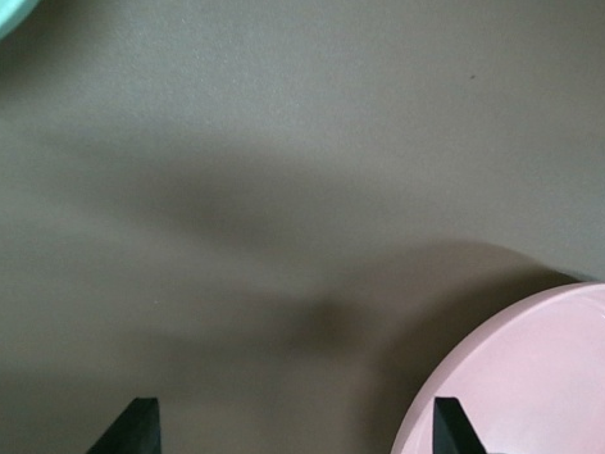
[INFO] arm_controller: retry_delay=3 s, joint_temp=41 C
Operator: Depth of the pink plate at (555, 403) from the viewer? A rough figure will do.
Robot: 29 centimeters
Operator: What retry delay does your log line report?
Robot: The log line reports a retry delay of 3 s.
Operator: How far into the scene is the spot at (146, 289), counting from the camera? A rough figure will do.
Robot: 24 centimeters
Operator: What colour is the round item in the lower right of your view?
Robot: It is light pink.
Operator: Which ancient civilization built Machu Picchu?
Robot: The Inca
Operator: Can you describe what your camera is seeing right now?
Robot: I'm looking at a plain grey-brown surface with a round pink dish partly in view at the lower right. A bit of something mint green with a curved edge shows in the top left corner. The dark tips of my gripper are visible along the bottom edge.
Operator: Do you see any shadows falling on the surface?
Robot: Yes, there are soft shadows on the surface.
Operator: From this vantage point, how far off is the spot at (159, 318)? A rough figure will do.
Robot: 25 centimeters
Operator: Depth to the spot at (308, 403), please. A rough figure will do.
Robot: 27 centimeters
